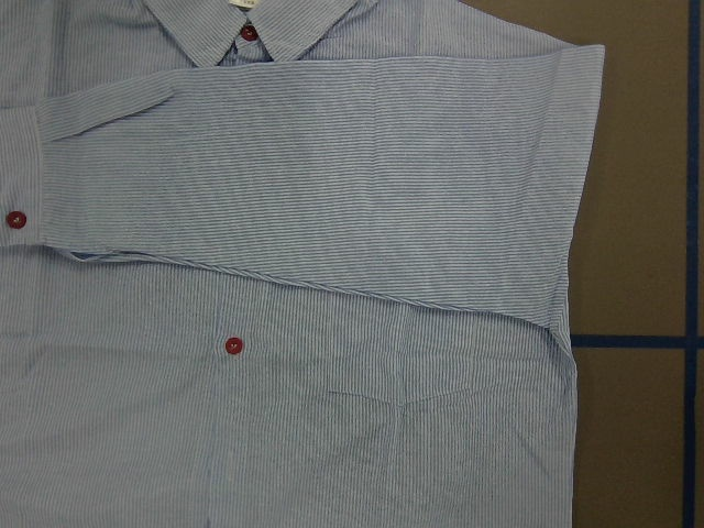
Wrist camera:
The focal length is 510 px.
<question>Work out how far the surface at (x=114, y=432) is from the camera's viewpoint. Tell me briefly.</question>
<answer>Estimated at 375 mm.</answer>
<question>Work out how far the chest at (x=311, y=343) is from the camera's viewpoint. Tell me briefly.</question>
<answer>Estimated at 383 mm.</answer>
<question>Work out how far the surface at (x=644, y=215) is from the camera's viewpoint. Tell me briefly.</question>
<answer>Estimated at 403 mm.</answer>
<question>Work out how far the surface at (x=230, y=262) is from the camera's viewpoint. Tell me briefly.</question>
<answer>Estimated at 382 mm.</answer>
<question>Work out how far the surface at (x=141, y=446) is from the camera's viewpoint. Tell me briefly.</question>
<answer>Estimated at 375 mm.</answer>
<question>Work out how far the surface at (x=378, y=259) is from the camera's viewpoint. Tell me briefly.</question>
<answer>Estimated at 386 mm.</answer>
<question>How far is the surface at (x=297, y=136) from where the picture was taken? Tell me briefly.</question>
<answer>It's 390 mm away.</answer>
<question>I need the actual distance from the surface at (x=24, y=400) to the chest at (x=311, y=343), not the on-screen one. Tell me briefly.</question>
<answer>They're about 214 mm apart.</answer>
